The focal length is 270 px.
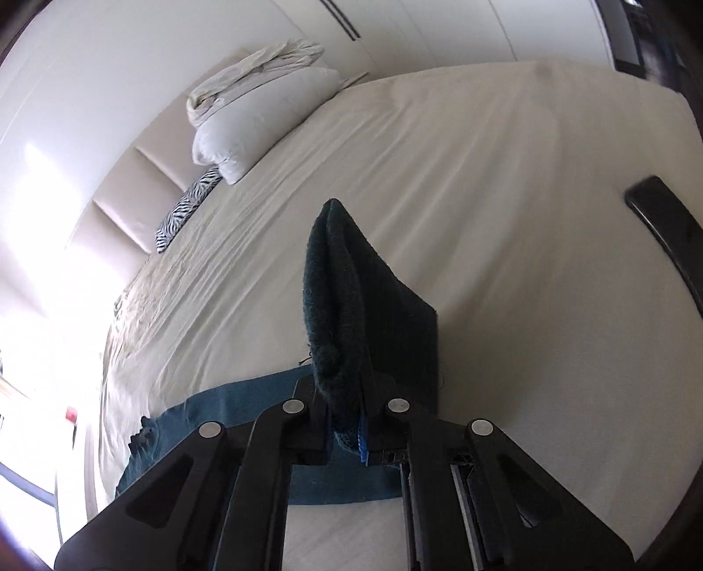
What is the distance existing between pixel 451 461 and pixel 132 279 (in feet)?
6.431

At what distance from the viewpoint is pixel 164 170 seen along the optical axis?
1.261 meters

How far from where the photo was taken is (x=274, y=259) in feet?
1.238

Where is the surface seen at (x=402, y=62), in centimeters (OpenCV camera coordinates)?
(32.1, -123.3, 113.0)

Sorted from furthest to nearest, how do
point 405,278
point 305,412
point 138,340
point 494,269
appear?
point 138,340
point 405,278
point 494,269
point 305,412

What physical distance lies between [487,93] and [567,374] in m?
0.415

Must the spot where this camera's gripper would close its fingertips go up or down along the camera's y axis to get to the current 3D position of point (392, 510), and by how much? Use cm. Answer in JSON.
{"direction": "down", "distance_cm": 11.1}

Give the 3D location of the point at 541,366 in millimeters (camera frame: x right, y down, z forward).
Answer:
(118, 51, 125)

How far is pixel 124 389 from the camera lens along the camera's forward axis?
547mm

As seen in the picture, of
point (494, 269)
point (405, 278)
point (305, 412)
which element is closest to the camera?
point (305, 412)

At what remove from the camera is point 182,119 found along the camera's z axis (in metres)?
1.178

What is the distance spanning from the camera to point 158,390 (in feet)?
1.298

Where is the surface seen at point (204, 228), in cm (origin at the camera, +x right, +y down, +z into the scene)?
(-48.3, -18.5, 83.2)

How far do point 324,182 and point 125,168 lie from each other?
1.563 meters

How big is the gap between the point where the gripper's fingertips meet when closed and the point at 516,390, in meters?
0.107

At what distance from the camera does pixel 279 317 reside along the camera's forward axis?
0.302m

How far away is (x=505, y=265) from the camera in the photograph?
0.570 feet

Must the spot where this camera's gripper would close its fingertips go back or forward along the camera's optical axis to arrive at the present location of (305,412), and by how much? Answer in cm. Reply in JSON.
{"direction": "back", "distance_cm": 5.5}

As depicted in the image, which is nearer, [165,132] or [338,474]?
[338,474]

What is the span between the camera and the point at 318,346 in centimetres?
8.5

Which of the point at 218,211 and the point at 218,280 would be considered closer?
the point at 218,280

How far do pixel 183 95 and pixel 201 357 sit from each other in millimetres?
1633

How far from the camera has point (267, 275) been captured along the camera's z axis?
0.367 meters

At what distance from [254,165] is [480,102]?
0.774m

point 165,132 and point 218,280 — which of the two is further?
point 165,132

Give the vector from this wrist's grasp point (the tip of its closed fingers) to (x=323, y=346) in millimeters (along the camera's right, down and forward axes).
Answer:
(-8, -16, -45)

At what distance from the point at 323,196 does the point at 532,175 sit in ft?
0.948
